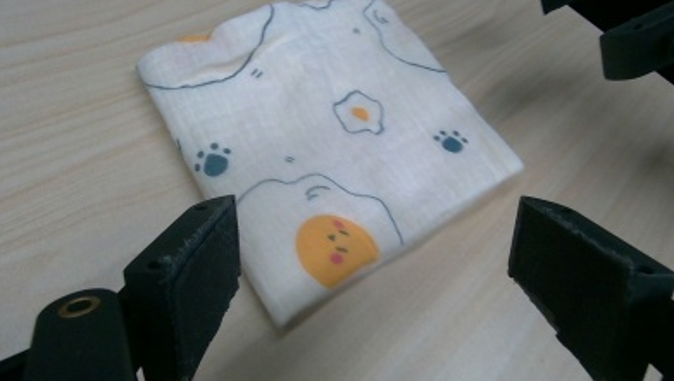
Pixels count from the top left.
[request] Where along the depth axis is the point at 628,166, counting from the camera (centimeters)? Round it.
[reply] 24 cm.
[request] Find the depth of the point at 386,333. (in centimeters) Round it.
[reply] 15 cm.
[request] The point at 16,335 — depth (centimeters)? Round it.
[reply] 13 cm.
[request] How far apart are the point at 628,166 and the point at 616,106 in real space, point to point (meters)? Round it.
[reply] 0.06 m.
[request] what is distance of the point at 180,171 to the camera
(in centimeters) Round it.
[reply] 17 cm.
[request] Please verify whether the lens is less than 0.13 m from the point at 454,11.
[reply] No.
